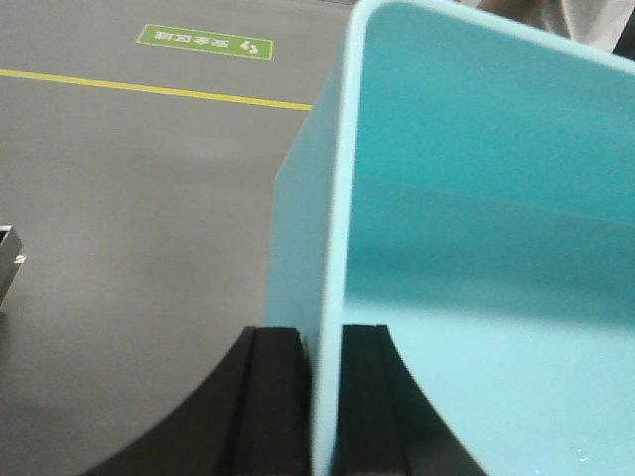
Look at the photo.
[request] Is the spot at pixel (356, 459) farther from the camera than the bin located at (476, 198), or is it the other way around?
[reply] the bin located at (476, 198)
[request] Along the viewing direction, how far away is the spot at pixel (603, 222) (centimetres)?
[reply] 28.5 cm
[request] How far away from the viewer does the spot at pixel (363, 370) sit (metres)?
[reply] 0.095 m
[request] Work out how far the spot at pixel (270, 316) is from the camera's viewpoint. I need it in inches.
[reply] 7.6 in
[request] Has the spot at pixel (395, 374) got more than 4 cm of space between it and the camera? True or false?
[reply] true
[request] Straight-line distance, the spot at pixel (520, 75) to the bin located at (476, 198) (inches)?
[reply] 4.0 in
